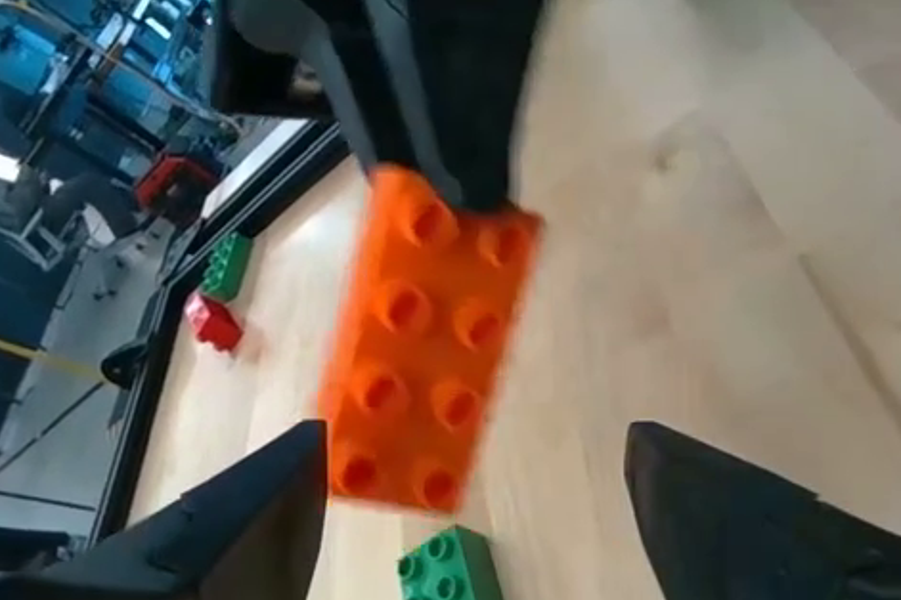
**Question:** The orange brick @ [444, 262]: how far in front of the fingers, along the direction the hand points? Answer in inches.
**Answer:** 0.6 inches

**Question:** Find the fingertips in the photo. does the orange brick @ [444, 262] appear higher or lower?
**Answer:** higher

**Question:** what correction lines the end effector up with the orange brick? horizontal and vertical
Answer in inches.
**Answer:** left 0.3 inches, up 1.2 inches

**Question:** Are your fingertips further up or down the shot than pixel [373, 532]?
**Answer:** up

